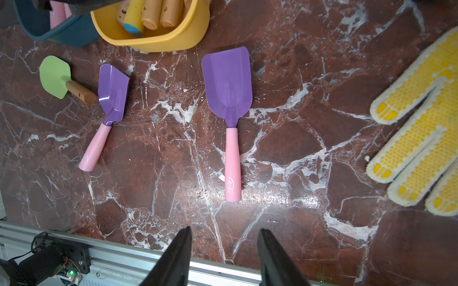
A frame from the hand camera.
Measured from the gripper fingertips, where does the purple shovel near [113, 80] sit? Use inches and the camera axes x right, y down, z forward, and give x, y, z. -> (-7.8, -6.2, 7.7)
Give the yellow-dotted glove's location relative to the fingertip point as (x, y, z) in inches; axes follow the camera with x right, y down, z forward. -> (8.2, -1.2, 3.9)
